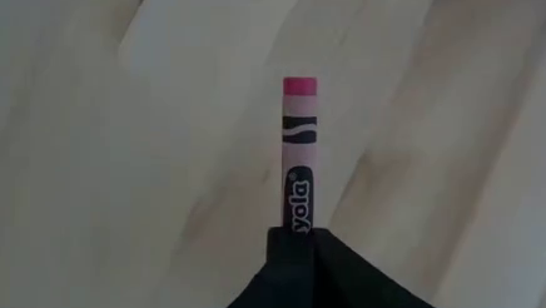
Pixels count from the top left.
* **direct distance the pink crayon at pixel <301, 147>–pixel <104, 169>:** 0.07 metres
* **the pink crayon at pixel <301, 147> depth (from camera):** 0.10 metres
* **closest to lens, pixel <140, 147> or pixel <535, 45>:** pixel <140, 147>
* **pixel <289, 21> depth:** 0.15 metres
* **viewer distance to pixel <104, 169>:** 0.14 metres
